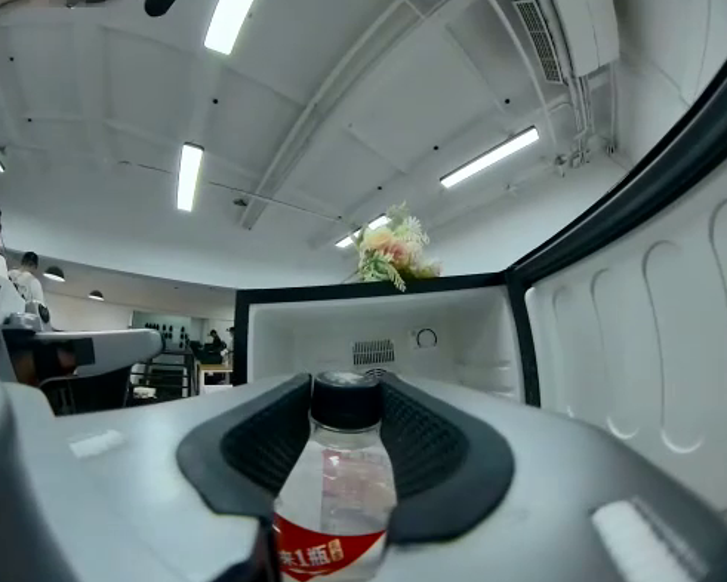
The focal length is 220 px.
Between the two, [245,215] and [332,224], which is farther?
[332,224]

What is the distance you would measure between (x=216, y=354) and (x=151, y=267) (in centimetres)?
197.4

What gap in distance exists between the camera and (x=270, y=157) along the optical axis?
2589mm

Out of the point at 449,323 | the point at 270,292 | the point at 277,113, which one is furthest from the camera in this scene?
the point at 277,113

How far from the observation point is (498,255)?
329.7cm

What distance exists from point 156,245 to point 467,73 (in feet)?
16.893

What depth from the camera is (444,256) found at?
3992 mm

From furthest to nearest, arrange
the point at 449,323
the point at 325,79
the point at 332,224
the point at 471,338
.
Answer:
1. the point at 332,224
2. the point at 325,79
3. the point at 449,323
4. the point at 471,338

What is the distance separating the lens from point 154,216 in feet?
9.413

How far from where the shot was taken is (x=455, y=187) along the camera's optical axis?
3.393 meters

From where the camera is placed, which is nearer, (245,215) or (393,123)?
(393,123)

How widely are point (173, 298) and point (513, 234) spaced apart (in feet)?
25.842

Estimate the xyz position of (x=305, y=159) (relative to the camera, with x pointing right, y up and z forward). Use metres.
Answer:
(-0.735, 1.694, 2.517)

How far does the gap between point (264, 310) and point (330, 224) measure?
436.7cm

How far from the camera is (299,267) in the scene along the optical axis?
480.9 cm

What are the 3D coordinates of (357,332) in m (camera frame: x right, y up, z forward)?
(-0.013, -0.091, 0.490)

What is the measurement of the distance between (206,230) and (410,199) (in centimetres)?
383.6

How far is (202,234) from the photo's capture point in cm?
346.1

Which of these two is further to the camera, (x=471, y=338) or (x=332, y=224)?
(x=332, y=224)

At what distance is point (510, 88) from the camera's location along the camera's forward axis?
1690 mm

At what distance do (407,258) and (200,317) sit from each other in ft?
21.883

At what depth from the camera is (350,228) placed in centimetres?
445.8

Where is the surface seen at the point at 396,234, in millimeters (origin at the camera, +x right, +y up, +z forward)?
(47, 80, 312)
